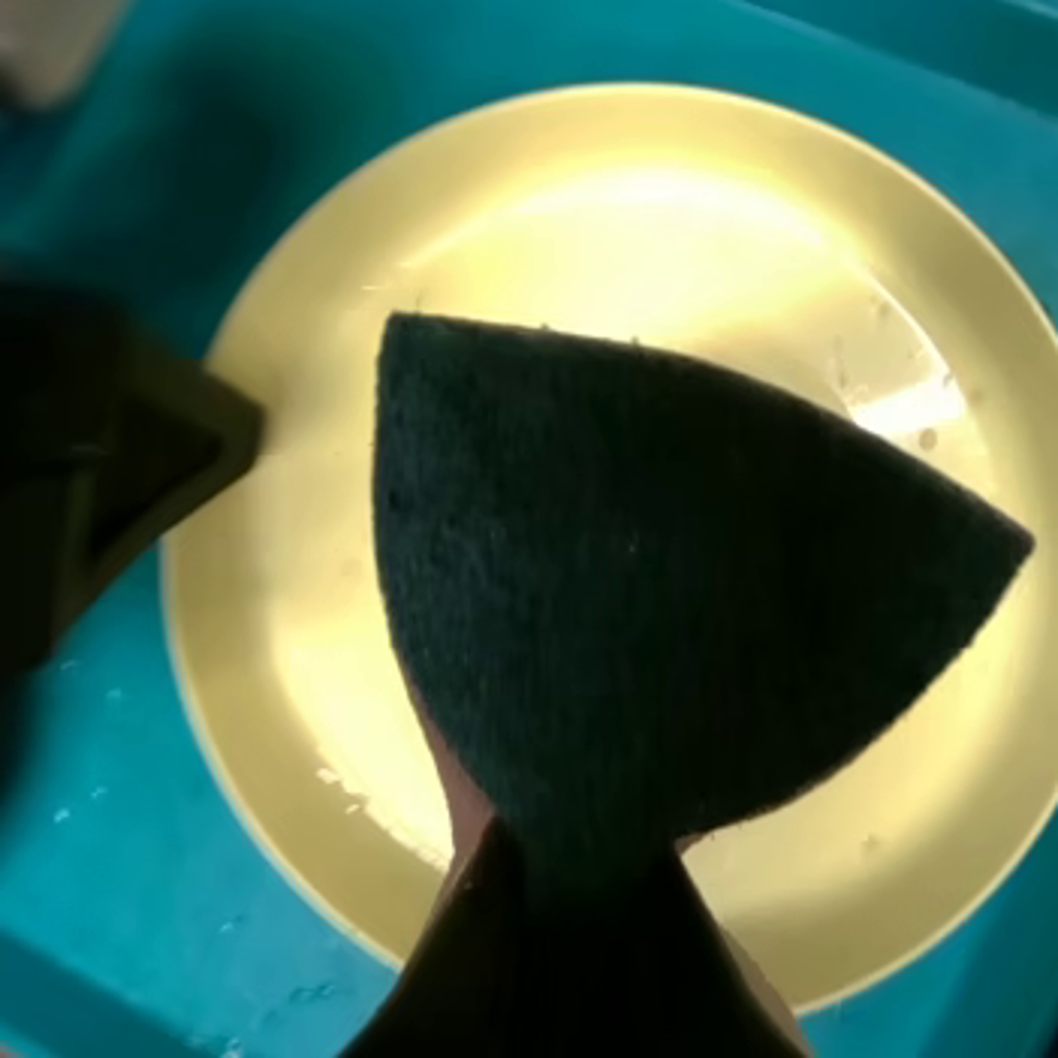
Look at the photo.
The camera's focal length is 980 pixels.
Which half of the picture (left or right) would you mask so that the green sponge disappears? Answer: Right.
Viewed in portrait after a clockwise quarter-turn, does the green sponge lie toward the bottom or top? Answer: Bottom.
